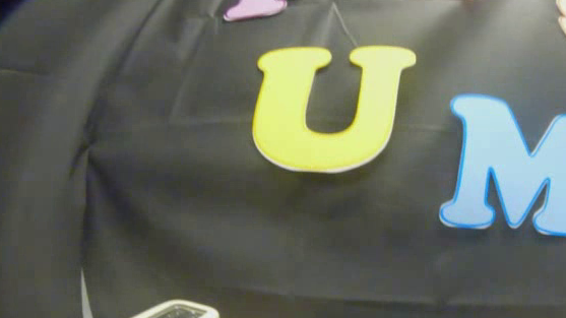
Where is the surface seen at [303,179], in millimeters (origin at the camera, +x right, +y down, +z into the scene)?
(42, 47, 664)

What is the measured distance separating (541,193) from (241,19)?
0.876m

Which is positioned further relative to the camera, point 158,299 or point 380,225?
point 158,299

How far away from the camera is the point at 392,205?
59.8 centimetres

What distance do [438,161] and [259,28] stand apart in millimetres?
579

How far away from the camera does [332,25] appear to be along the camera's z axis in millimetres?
725

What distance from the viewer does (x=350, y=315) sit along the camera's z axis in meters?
0.450

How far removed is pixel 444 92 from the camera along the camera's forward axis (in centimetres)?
61.6

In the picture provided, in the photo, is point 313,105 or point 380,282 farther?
point 313,105

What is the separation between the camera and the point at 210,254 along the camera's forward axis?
714mm

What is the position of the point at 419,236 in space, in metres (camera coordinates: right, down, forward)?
(0.261, 0.166, 0.569)

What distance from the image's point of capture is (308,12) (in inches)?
29.73

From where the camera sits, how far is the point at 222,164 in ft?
2.413

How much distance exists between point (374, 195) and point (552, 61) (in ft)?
1.821

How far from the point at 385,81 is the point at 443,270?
0.464 m

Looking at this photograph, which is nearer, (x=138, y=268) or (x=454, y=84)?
(x=454, y=84)

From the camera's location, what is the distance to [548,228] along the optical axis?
48.3 centimetres

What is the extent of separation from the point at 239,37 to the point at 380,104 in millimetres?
432

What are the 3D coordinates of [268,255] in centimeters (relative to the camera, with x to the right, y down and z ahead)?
(-3.6, 22.7, 66.5)

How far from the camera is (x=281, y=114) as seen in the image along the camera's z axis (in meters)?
0.713

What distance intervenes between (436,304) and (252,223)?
43.5cm
